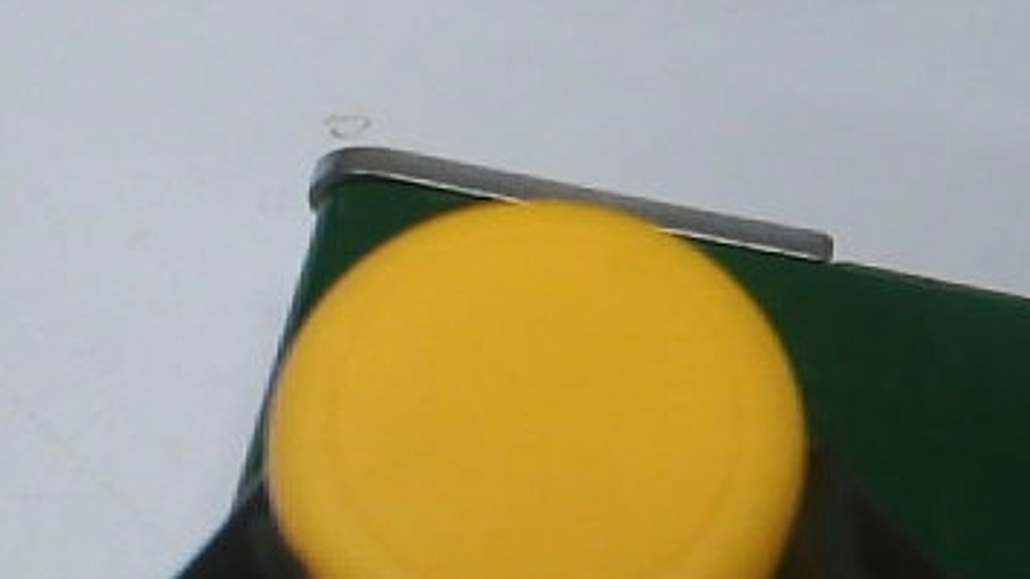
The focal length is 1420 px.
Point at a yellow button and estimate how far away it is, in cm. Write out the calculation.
Location: (539, 418)
Edges: (270, 457), (805, 457)
Size in the image = 805 - 270 = 535 px
Real size: about 3.9 cm
Distance = focal length * real size / size in the image = 1420 * 3.9 / 535 = 10.4 cm
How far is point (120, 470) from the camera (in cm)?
26.3
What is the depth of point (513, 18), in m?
0.32
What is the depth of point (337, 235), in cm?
21.4
